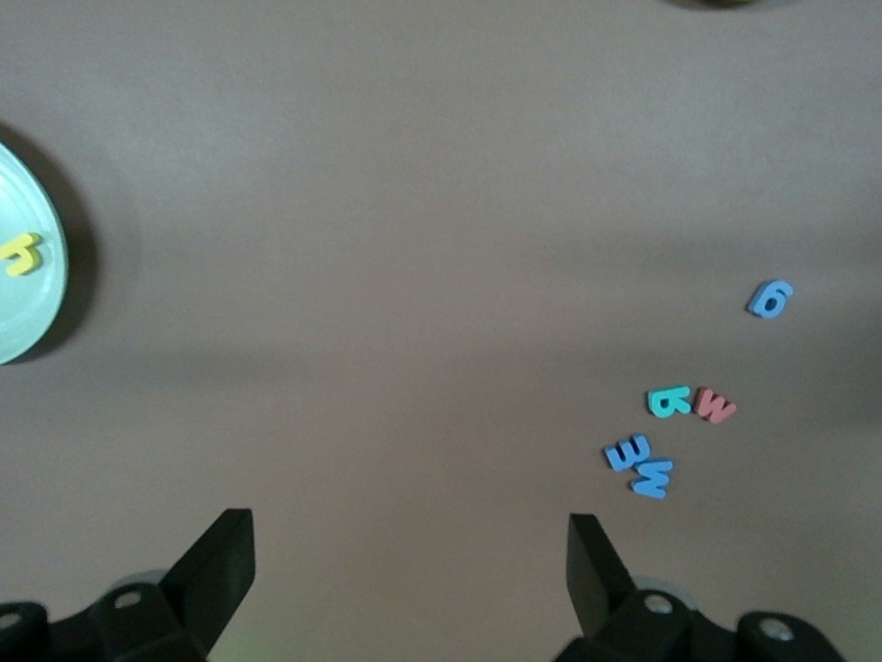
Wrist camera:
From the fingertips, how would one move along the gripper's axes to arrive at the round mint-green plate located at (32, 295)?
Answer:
Getting the fingertips onto the round mint-green plate located at (32, 295) requires moving 31.8 centimetres to the left, 7.2 centimetres up and 26.3 centimetres forward.
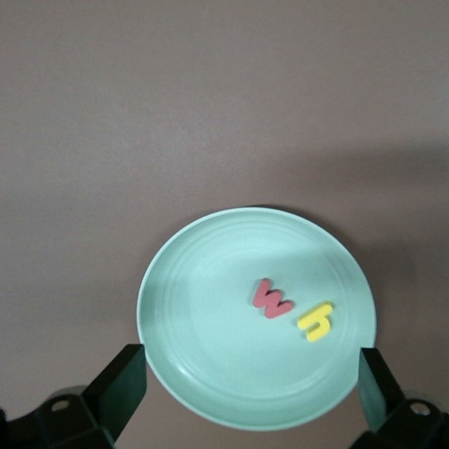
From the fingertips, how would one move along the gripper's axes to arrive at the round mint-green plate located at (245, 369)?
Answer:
Getting the fingertips onto the round mint-green plate located at (245, 369) requires moving 1.8 centimetres to the left, 8.2 centimetres down and 16.3 centimetres forward.
